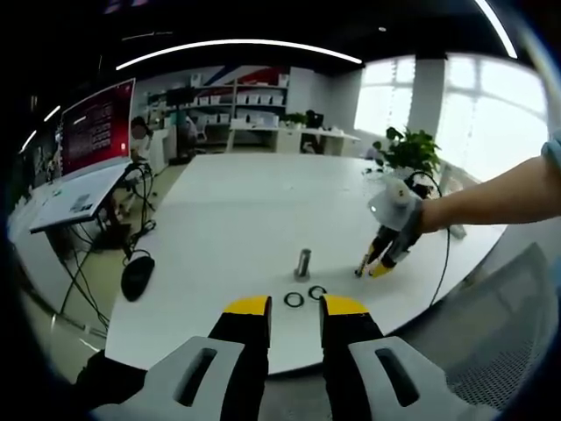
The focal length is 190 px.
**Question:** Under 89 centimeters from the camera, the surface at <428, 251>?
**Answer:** yes

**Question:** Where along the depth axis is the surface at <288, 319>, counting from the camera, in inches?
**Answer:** roughly 10.7 inches

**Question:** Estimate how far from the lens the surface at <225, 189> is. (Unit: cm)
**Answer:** roughly 67.0 centimeters

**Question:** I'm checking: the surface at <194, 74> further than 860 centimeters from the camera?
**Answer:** no

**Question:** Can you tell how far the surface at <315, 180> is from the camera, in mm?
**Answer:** roughly 842 millimeters

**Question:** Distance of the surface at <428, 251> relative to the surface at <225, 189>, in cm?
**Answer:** roughly 73.4 centimeters

